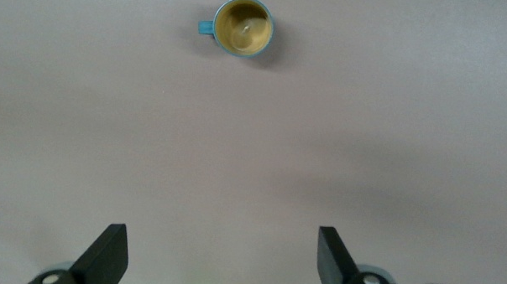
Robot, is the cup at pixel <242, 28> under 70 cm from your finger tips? Yes
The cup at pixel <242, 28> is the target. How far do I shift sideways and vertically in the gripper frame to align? 0.6 cm right / 16.0 cm up
